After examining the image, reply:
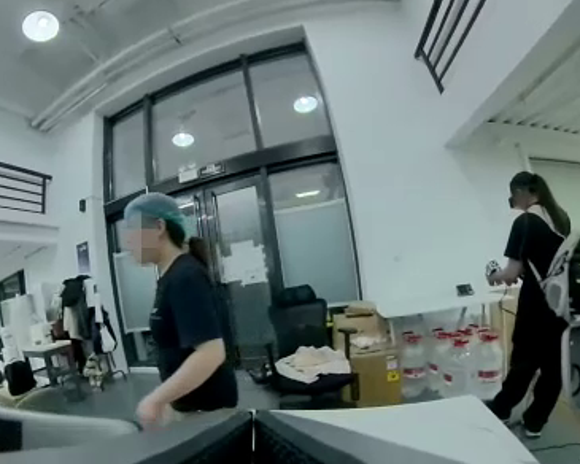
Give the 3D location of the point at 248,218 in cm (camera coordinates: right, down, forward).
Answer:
(-51.4, -17.9, 303.3)

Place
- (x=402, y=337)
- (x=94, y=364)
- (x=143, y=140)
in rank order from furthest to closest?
(x=143, y=140), (x=94, y=364), (x=402, y=337)

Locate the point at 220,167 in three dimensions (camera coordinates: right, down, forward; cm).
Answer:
(-88.7, -86.3, 310.5)

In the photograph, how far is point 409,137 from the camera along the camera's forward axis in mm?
2673

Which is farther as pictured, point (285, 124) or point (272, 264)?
point (285, 124)

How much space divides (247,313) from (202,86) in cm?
349.7

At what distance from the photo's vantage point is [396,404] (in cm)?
153.7

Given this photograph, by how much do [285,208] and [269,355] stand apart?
1.884 m

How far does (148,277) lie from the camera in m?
3.065

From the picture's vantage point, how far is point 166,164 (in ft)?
10.967

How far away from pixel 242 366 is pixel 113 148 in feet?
13.695

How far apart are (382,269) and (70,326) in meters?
4.030

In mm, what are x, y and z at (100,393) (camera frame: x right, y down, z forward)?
(-2451, 1972, 2043)

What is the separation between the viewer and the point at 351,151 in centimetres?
272.5

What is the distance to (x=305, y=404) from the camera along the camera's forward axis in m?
1.606

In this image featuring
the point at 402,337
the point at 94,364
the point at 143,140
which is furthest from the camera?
the point at 143,140

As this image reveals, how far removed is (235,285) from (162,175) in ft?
6.491

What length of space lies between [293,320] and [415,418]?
1.621 meters

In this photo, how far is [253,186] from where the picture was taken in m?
3.092

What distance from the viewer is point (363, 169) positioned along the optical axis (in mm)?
2673

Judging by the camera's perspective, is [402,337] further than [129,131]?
No

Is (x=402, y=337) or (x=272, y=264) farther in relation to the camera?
(x=272, y=264)

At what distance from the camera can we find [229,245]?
3.006m
